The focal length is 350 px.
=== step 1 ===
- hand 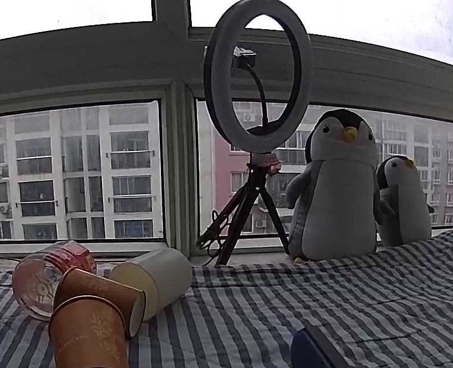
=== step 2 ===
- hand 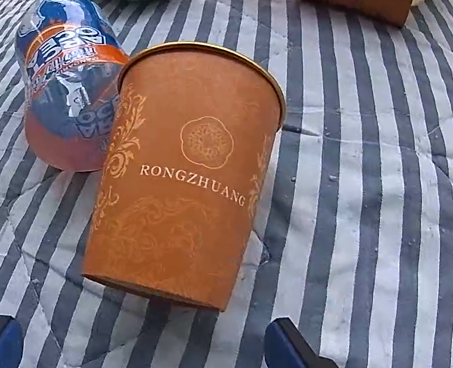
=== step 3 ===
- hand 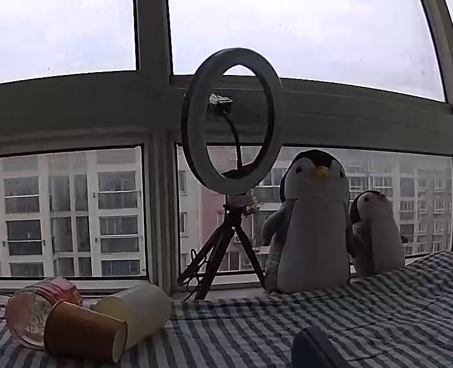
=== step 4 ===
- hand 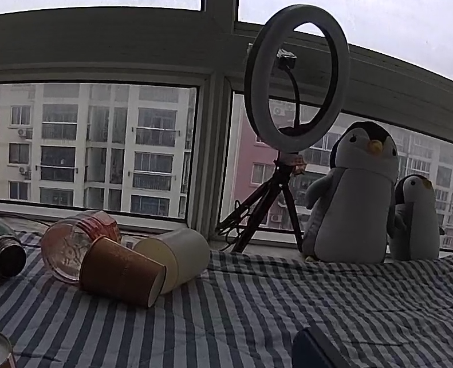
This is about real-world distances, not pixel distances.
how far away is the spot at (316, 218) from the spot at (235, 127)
The distance of the spot at (235, 127) from the spot at (316, 218) is about 24.6 centimeters.
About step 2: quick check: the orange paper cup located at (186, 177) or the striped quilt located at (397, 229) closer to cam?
In the comparison between the orange paper cup located at (186, 177) and the striped quilt located at (397, 229), the closer to the camera is the orange paper cup.
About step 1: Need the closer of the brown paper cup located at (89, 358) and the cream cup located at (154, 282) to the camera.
When the brown paper cup located at (89, 358) and the cream cup located at (154, 282) are compared by distance to the camera, the closer is the brown paper cup.
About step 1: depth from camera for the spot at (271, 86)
The depth of the spot at (271, 86) is 65.2 centimeters.
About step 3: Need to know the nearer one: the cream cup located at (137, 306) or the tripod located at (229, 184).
Weighing the cream cup located at (137, 306) against the tripod located at (229, 184) for camera distance, the nearer is the cream cup.
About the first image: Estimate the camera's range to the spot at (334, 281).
The spot at (334, 281) is at a depth of 52.2 centimeters.
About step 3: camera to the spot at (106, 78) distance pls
The scene depth at the spot at (106, 78) is 67.6 centimeters.
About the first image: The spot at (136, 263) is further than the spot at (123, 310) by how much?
The extra depth of the spot at (136, 263) over the spot at (123, 310) is 5.5 centimeters.
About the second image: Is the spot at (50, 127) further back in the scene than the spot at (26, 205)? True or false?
false
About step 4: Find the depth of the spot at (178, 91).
The camera sees the spot at (178, 91) at a depth of 71.7 centimeters.
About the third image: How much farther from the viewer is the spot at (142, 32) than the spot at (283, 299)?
How much farther the spot at (142, 32) is than the spot at (283, 299) from the camera: 9.7 centimeters.
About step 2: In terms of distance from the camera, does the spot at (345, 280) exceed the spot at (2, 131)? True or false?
false
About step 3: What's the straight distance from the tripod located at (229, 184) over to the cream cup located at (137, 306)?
Measured in 3D, the distance from the tripod located at (229, 184) to the cream cup located at (137, 306) is 27.2 centimeters.
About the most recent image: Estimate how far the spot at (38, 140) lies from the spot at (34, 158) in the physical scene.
The Euclidean distance from the spot at (34, 158) to the spot at (38, 140) measures 4.2 centimeters.
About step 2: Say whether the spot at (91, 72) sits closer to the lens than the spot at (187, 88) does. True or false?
false
